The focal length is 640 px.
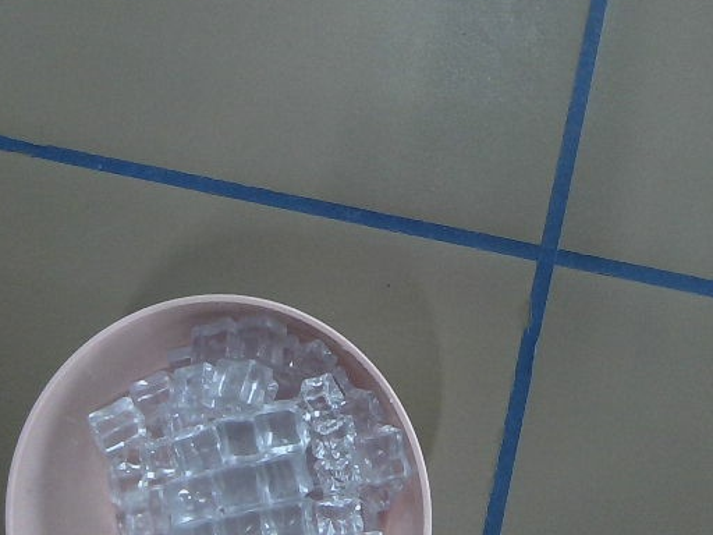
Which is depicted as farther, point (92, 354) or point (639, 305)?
point (639, 305)

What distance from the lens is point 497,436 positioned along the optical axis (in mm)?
385

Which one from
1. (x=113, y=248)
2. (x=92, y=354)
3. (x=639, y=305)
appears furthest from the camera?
(x=113, y=248)

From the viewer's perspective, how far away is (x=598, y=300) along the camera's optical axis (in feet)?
1.257

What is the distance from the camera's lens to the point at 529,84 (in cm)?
39.5

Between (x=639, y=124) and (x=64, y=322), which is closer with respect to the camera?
(x=639, y=124)

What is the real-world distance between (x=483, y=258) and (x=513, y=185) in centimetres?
4.8

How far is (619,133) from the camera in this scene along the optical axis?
0.387m

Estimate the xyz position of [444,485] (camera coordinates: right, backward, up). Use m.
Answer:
(0.053, -0.386, -0.129)

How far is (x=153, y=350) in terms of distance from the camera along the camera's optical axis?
35.3 centimetres

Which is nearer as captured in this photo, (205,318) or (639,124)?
(205,318)

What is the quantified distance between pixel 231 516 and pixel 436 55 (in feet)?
0.964

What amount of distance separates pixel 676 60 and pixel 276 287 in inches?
11.14

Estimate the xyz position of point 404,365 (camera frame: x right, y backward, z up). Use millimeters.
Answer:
(29, -393, -60)

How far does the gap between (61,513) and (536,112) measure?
0.350 meters

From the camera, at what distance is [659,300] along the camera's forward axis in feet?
1.244

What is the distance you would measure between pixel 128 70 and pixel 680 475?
16.66 inches

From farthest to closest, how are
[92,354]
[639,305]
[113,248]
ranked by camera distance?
[113,248], [639,305], [92,354]

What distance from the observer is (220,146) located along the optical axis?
16.27 inches

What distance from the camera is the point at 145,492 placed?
1.172 ft

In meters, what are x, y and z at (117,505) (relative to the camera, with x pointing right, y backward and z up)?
(-0.132, -0.363, -0.131)

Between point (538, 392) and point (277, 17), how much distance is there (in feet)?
0.942

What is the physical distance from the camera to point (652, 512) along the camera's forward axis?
0.373 metres
